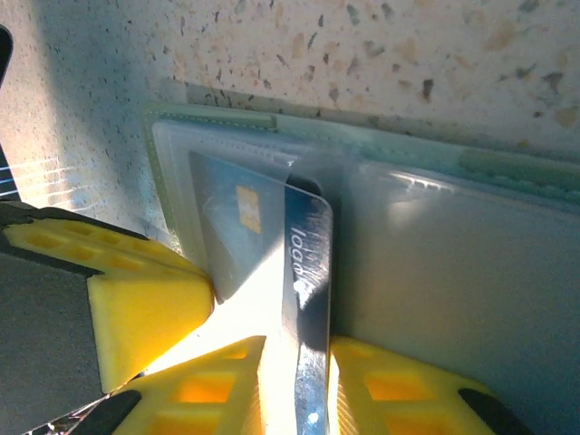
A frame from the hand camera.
farther target (the spot at pixel column 479, row 289, the spot at pixel column 318, row 326): The spot at pixel column 318, row 326.
the spot at pixel column 195, row 149 z-depth: 10 centimetres.
nearest pick (the spot at pixel column 18, row 215, the spot at pixel column 380, row 61): The spot at pixel column 380, row 61.
viewer distance to the spot at pixel column 369, row 280: 8 centimetres.
the spot at pixel column 388, row 256 depth value: 7 centimetres.
measured distance the spot at pixel column 195, row 149 to the spot at pixel column 388, row 256: 6 centimetres.
